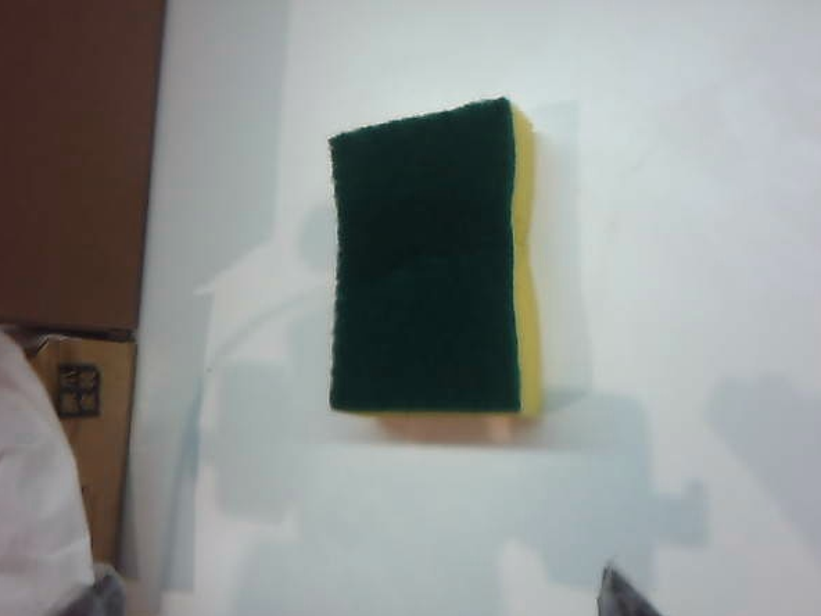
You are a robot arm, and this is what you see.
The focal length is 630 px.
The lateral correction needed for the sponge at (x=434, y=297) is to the right.
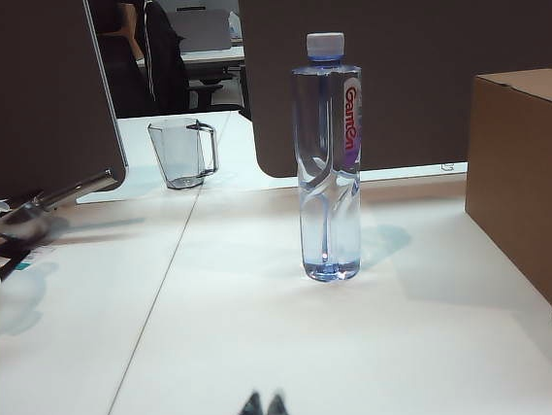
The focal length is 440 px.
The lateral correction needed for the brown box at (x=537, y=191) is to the right.
